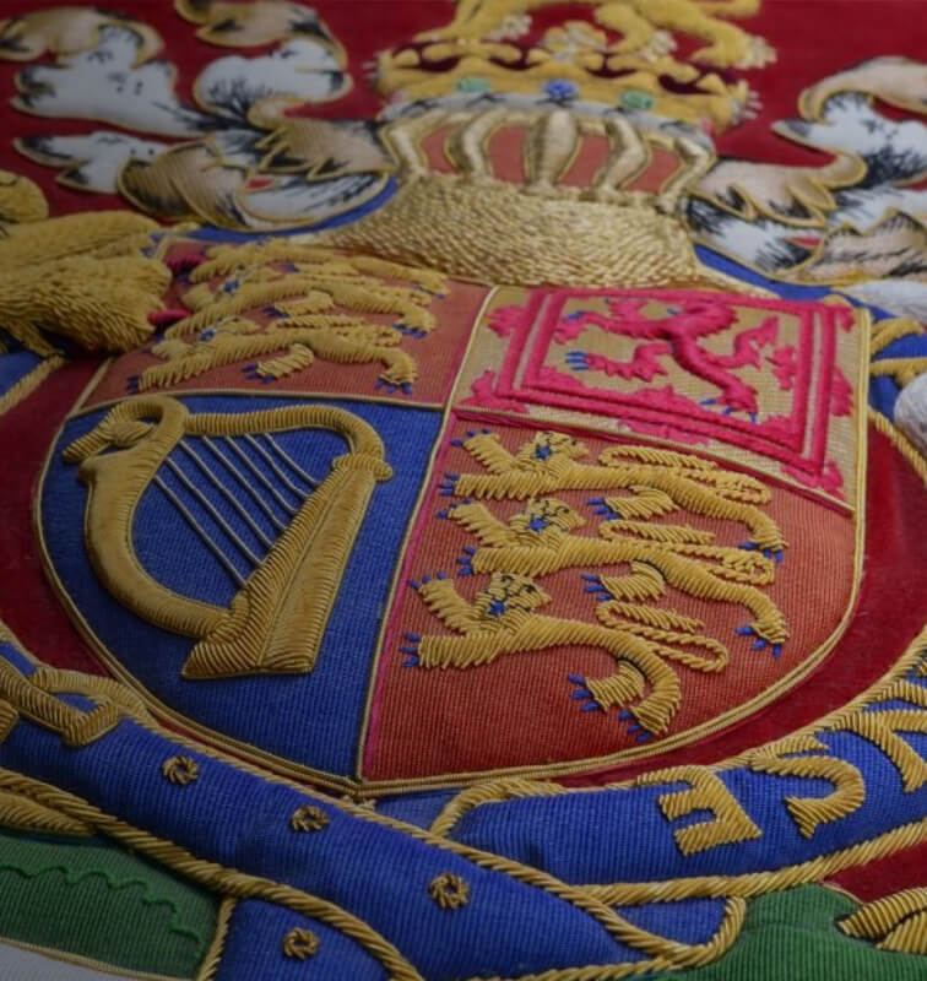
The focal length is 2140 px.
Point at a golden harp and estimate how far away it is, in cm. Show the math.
Location: (289, 559)
Edge pixels: (76, 439), (336, 594)
Size in pixels = sqrt((336 - 76)^2 + (594 - 439)^2) = 303 px
True size ≈ 6.2 cm
Distance from the camera = focal length * true size / size in pixels = 2140 * 6.2 / 303 = 43.8 cm
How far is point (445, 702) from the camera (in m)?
0.411
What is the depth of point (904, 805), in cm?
40.2
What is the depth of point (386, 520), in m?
0.441
